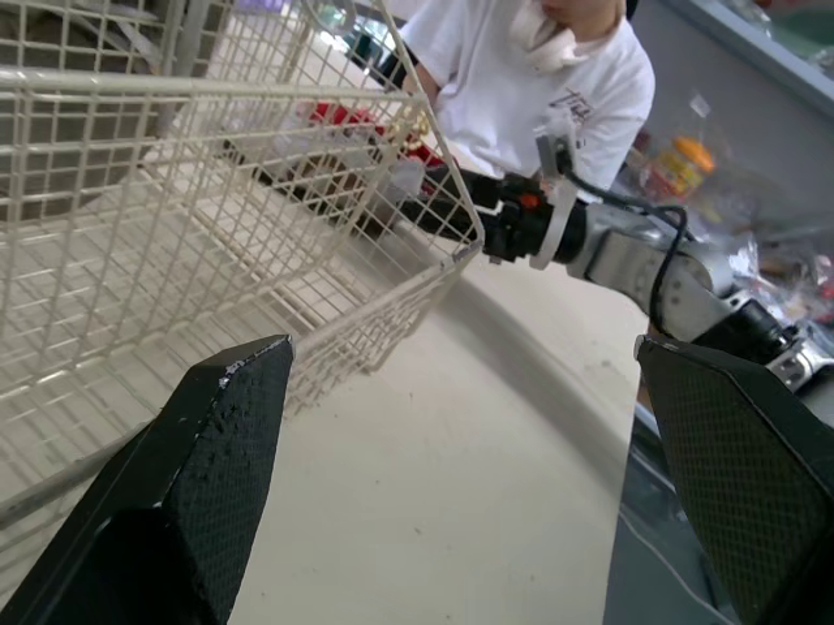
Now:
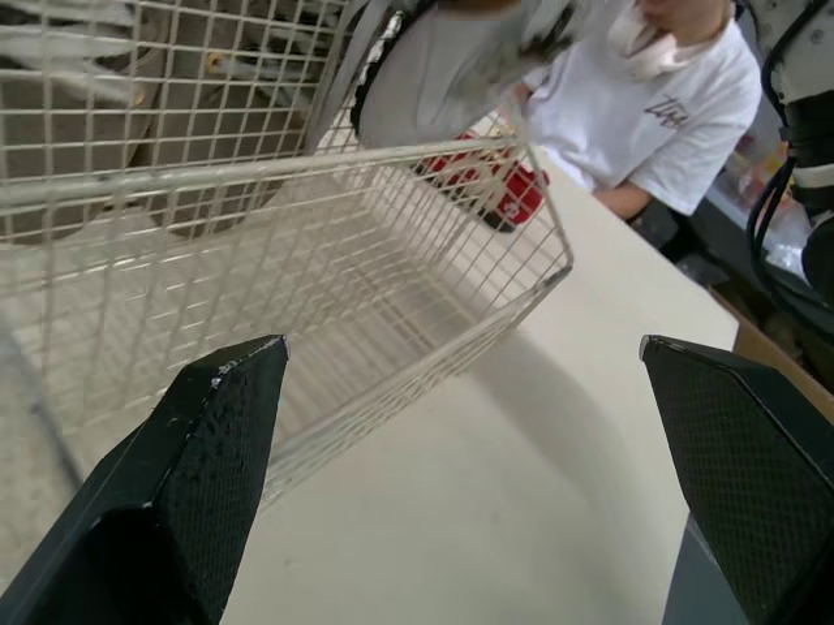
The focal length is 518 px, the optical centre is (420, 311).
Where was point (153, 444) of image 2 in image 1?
on the gripper
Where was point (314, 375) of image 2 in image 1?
hidden
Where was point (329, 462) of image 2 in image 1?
hidden
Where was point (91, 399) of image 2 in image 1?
out of view
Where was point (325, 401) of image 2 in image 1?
hidden
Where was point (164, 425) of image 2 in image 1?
on the gripper
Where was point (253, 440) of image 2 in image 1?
on the gripper
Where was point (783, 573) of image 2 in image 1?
on the gripper
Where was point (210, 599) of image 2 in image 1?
on the gripper
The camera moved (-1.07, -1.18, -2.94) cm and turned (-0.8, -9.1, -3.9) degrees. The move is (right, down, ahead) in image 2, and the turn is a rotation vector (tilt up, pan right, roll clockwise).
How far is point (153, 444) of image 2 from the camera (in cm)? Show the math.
In image 1: it moves with the camera, so can't triangulate
Depth by eye ≈ 6.2 cm
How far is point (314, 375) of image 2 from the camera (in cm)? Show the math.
In image 1: hidden, so can't triangulate
Depth by eye ≈ 25.6 cm
